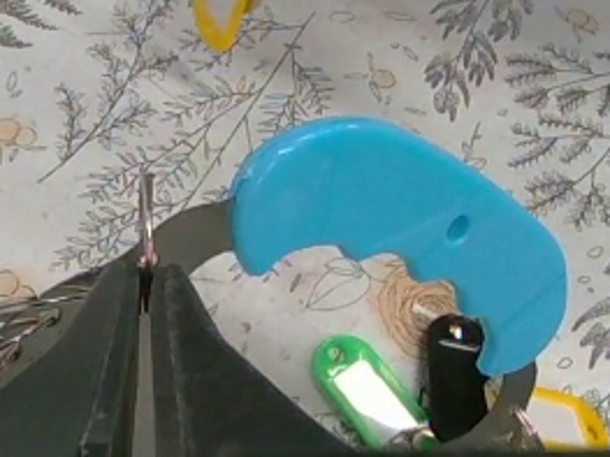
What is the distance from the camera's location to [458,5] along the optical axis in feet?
1.28

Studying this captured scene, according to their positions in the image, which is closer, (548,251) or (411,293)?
(548,251)

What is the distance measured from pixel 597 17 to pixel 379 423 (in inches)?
8.50

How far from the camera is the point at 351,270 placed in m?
0.32

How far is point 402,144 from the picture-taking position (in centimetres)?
17.2

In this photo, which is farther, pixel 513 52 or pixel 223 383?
pixel 513 52

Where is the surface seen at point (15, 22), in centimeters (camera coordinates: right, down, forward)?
(-11.3, -8.1, 33.7)

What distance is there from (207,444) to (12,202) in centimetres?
24.4

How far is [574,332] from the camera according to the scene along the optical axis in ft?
1.08

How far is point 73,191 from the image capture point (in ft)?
1.02

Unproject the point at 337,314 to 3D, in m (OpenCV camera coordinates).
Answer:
(0.010, 0.029, 0.312)

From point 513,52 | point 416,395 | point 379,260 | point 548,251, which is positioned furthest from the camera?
point 513,52

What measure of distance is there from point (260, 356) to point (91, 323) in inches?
7.47

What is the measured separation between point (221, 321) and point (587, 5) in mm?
223

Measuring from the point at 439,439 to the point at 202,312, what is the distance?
0.19 meters

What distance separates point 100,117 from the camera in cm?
32.6

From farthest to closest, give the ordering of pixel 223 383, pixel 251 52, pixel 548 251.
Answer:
pixel 251 52
pixel 548 251
pixel 223 383

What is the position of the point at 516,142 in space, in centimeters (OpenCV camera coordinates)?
(8.0, -3.4, 36.4)

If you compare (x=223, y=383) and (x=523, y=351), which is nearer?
(x=223, y=383)

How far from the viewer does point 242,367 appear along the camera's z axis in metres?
0.10

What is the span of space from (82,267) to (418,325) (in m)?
0.12

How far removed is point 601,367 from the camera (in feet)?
1.07

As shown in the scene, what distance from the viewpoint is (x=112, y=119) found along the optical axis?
327mm
